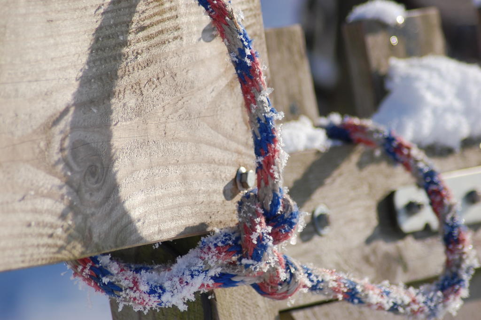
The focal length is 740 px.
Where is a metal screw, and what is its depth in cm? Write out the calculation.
Pixel: (321, 220)
Endpoints: (320, 204), (321, 235)
Size in pixels = √((321 - 320)² + (235 - 204)²) = 31 px
True size ≈ 2.3 cm
Distance from the camera = focal length · true size / size in pixels = 740 · 2.3 / 31 = 54.9 cm
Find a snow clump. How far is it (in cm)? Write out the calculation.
Pixel: (303, 136)
Endpoints: (281, 132), (329, 141)
Size in pixels = √((329 - 281)² + (141 - 132)²) = 49 px
True size ≈ 3.8 cm
Distance from the camera = focal length · true size / size in pixels = 740 · 3.8 / 49 = 57.4 cm
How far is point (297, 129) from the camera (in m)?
0.583
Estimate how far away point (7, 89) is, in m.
0.386
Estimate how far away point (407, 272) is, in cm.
57.5
